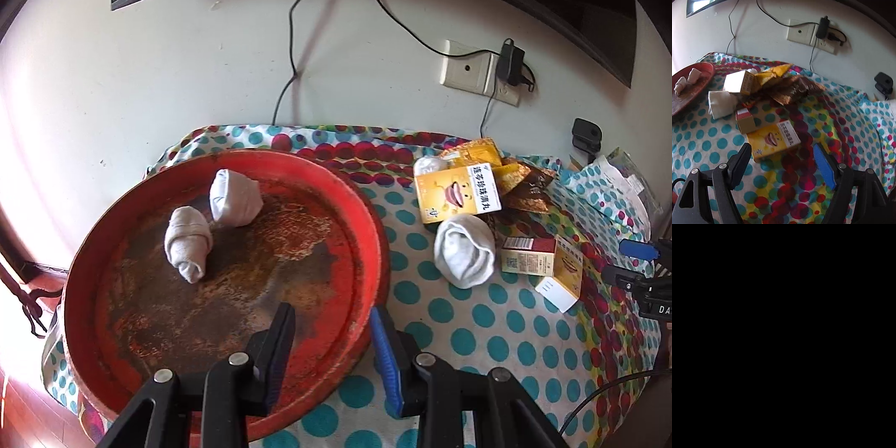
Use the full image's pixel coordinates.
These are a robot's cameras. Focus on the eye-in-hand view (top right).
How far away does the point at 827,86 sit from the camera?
1.187ft

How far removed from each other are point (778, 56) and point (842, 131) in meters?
0.350

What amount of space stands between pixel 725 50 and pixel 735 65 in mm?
161

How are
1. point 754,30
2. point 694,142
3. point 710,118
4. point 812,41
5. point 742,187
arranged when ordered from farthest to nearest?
point 754,30, point 812,41, point 710,118, point 694,142, point 742,187

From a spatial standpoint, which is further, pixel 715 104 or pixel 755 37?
pixel 755 37

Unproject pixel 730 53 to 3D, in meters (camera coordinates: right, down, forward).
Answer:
(-0.262, -0.294, 0.414)

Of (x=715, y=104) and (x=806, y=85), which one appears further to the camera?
(x=806, y=85)

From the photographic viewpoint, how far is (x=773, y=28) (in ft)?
0.975

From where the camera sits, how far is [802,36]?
28.9 centimetres

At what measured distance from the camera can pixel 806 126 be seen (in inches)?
9.36

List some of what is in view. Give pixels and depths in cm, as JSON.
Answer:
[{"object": "small box", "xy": [745, 123], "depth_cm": 16.6}]

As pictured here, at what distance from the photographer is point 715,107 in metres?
0.183

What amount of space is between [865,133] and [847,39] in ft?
1.018

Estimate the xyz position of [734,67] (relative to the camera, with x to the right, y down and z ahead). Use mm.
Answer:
(-199, -186, 371)

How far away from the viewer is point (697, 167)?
137 mm

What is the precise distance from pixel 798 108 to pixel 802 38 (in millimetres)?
248

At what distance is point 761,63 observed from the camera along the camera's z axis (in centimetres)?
38.7

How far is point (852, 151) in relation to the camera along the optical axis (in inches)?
8.16
